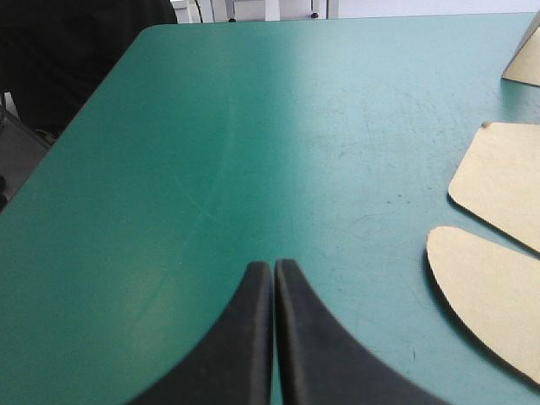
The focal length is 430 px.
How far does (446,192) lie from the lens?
32.6cm

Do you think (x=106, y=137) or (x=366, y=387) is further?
(x=106, y=137)

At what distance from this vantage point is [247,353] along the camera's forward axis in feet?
0.24

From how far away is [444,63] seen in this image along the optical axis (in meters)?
0.47

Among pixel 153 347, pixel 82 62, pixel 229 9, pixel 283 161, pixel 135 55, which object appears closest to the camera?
pixel 153 347

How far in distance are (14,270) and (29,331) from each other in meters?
0.05

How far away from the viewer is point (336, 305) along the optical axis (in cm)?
26.1

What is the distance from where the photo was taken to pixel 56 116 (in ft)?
2.70

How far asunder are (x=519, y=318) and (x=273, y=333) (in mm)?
206

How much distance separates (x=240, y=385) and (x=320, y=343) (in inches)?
0.73

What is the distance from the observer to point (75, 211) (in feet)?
1.06

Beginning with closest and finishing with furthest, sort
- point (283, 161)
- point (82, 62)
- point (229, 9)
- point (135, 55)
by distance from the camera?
point (283, 161) < point (135, 55) < point (82, 62) < point (229, 9)

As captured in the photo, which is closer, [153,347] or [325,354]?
[325,354]

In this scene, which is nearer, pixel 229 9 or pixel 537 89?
pixel 537 89

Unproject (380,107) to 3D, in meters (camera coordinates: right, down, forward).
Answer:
(0.107, -0.092, 0.412)

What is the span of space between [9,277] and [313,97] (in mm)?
302

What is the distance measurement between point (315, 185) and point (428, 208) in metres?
0.08

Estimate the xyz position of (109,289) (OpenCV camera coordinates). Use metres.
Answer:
(-0.101, 0.055, 0.273)

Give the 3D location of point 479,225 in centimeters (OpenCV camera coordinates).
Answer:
(14.5, 1.6, 30.0)

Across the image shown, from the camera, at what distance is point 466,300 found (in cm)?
25.8

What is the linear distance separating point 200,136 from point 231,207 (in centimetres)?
9.8

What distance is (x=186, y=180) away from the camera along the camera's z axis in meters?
0.34

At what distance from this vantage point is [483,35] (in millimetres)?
516
